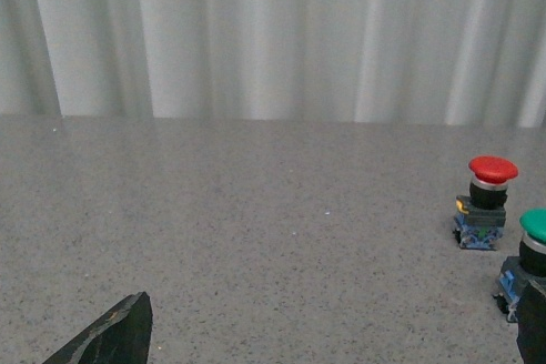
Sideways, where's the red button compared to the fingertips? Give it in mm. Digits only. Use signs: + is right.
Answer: 156
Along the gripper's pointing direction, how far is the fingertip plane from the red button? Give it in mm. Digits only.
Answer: 240
